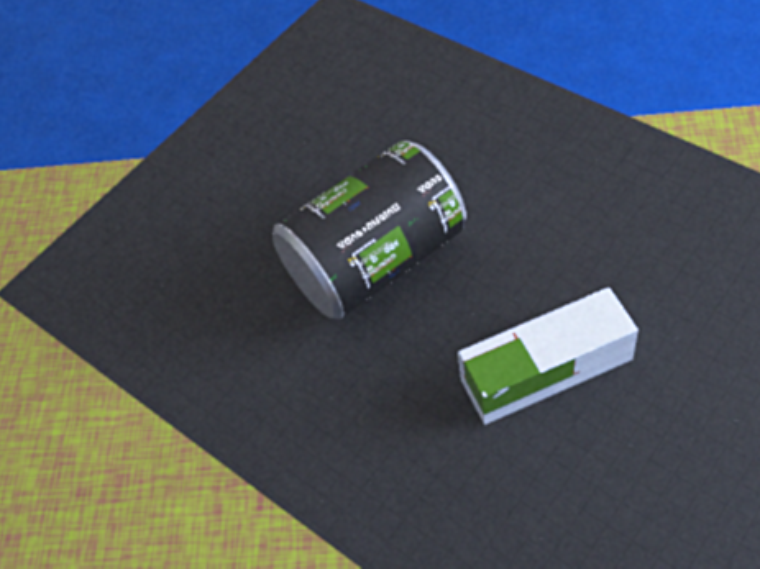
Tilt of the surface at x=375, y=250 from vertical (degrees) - 35 degrees
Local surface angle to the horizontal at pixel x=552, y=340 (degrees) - 0 degrees
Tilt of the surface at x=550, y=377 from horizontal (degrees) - 89 degrees
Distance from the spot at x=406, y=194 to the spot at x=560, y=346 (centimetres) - 13.6 centimetres
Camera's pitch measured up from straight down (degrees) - 34 degrees
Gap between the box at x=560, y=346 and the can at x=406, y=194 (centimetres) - 7.3 centimetres
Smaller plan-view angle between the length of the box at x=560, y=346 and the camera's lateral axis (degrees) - 22 degrees
